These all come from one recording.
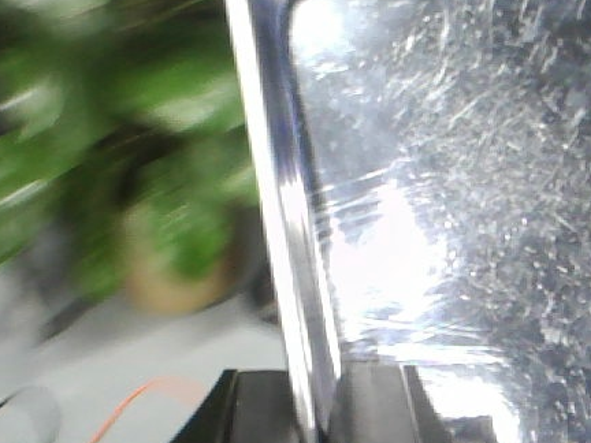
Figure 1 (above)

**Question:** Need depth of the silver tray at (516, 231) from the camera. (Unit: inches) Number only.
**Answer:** 6.4

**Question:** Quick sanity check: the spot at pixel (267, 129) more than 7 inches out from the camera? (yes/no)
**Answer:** no

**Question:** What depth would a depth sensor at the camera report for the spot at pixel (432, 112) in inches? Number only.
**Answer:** 6.4

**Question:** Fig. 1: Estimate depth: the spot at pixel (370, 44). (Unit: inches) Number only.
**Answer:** 6.3

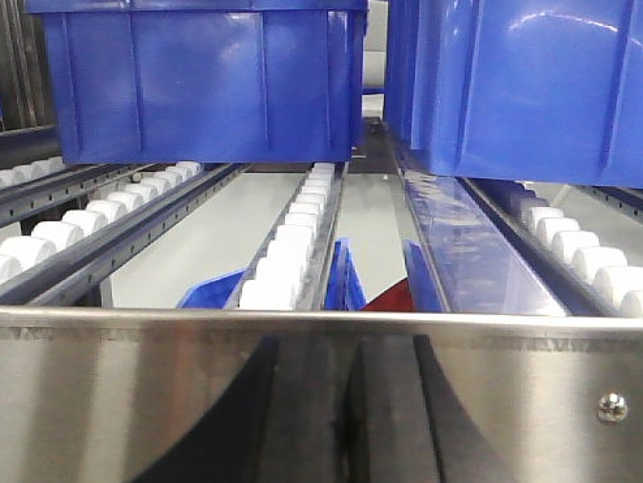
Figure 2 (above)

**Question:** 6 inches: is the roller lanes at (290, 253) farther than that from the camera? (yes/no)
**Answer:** yes

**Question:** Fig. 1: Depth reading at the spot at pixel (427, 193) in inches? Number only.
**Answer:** 6.3

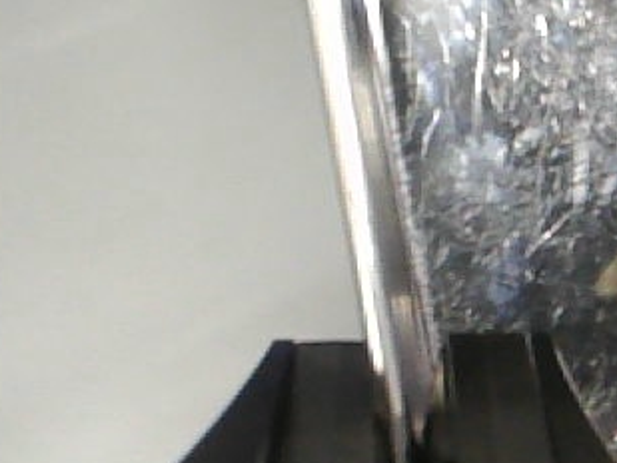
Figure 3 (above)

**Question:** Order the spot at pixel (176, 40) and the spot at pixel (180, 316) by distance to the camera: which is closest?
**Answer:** spot at pixel (180, 316)

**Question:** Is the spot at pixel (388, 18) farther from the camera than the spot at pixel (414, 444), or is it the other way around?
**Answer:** spot at pixel (388, 18)

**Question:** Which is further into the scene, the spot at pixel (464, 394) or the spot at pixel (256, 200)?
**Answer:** spot at pixel (256, 200)

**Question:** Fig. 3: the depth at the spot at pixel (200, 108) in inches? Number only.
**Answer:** 62.2

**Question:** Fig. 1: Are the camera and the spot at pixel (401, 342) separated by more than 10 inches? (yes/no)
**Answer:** no

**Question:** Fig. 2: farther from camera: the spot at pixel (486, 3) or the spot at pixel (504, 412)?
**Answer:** spot at pixel (486, 3)

